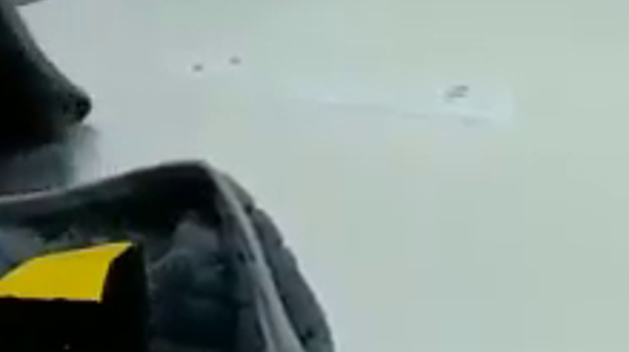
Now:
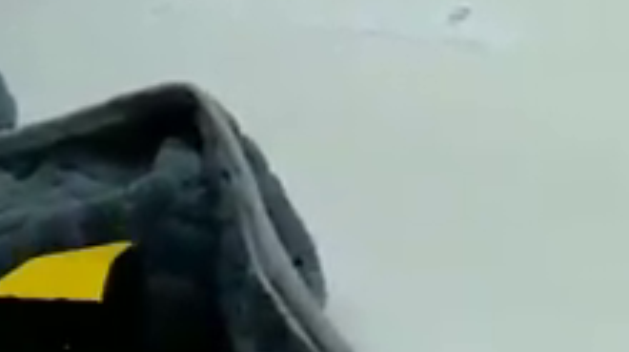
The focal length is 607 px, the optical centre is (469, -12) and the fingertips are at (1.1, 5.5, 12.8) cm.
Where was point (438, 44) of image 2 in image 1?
[438, 119]
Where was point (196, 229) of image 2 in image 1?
[214, 304]
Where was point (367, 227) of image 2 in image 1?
[373, 301]
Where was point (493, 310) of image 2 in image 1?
out of view
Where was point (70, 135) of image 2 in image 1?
[91, 202]
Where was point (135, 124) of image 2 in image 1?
[153, 196]
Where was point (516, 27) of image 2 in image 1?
[514, 96]
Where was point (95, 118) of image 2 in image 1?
[115, 189]
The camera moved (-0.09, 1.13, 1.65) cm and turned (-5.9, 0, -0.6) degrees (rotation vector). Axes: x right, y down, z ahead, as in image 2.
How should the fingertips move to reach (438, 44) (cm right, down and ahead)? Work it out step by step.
Same point in image 1: (438, 119)
Lens distortion: too large to triangulate
Estimated depth ≈ 36.6 cm
Right of the camera = (x - centre x) · depth / focal length = (438 - 469) · 36.6 / 607 = -1.9 cm
Down from the camera = (y - centre y) · depth / focal length = (44 - (-12)) · 36.6 / 607 = 3.4 cm
From the fingertips = (right, down, depth) - fingertips = (-1.9, 3.4, 36.6) - (1.1, 5.5, 12.8) = (-3.0, -2.1, 23.8) cm
Would the fingertips close on that exact spot? no
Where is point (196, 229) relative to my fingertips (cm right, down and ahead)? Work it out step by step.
Same point in image 1: (214, 304)
Lens distortion: too large to triangulate
Estimated depth ≈ 12.8 cm
Right of the camera ≈ -6.6 cm
Down from the camera ≈ 5.8 cm
From the fingertips = (right, down, depth) - fingertips = (-6.6, 5.8, 12.8) - (1.1, 5.5, 12.8) = (-7.7, 0.3, 0.0) cm
Would the fingertips close on that exact spot? no
